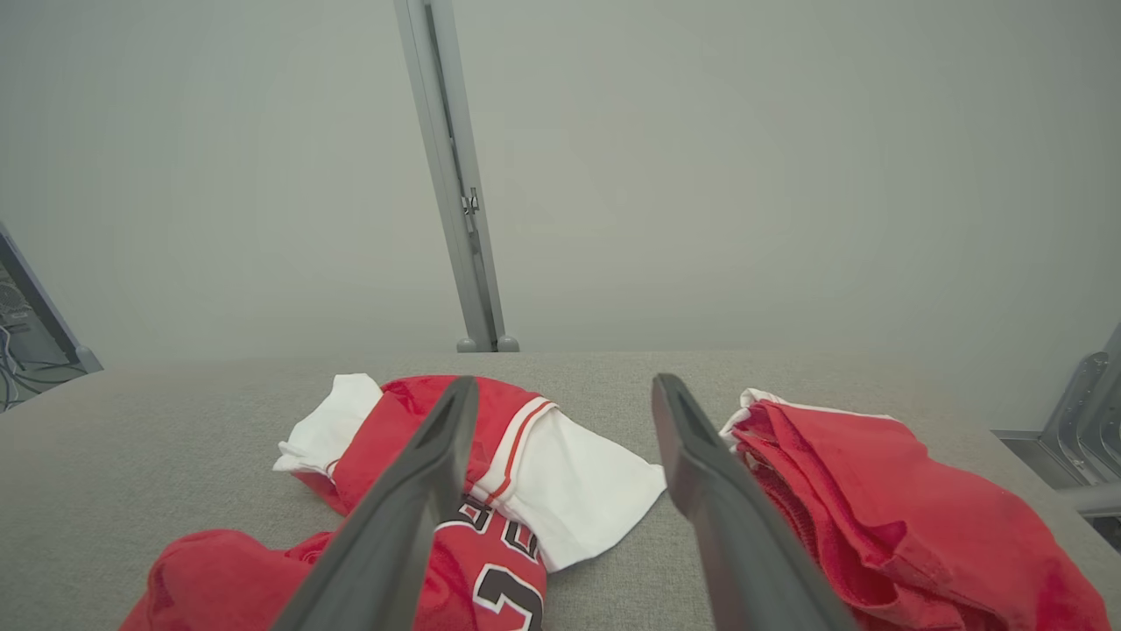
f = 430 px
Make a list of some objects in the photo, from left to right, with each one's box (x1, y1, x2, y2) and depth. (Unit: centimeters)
1. red jersey: [122, 376, 664, 631]; 26.9 cm
2. folded red cloth: [723, 397, 1110, 631]; 16.4 cm

